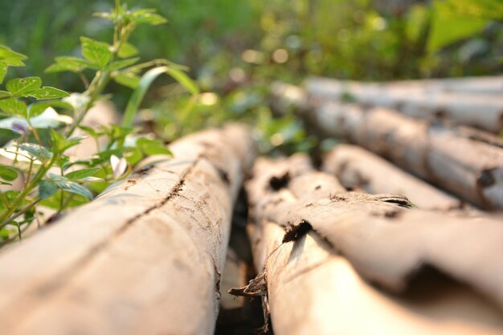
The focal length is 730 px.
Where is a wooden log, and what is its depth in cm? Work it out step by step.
Pixel: (383, 177)
Opposite edges: (325, 155), (460, 206)
Size in pixels = sqrt((460 - 325)**2 + (206 - 155)**2) = 144 px
Physical size ~ 25.0 cm
Distance = focal length * physical size / size in pixels = 730 * 25.0 / 144 = 126.7 cm
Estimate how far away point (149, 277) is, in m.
0.724
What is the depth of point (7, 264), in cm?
70.5
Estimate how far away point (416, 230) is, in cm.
70.7
